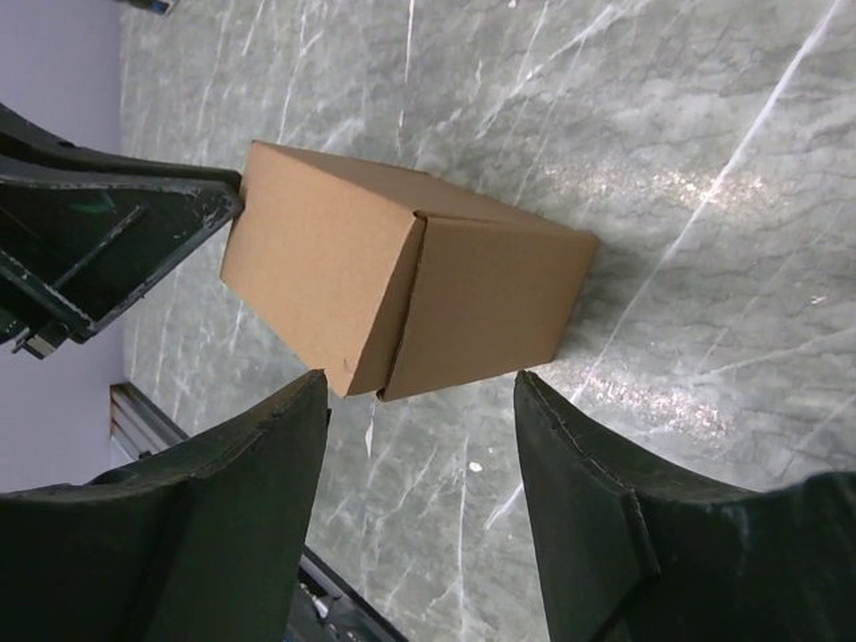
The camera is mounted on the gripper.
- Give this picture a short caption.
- A brown cardboard box on a grey marbled surface between dark robot grippers.
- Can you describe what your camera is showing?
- A plain brown cardboard box sits on a grey, white-veined marble-look surface, with black gripper fingers at the bottom of the view and another dark gripper-like part touching the box from the left.
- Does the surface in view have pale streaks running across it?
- Yes, it does.
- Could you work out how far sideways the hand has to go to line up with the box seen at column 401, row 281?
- Left by 0.005m
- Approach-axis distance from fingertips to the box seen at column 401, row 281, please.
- 0.024m
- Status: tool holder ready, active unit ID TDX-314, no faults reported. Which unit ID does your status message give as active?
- TDX-314
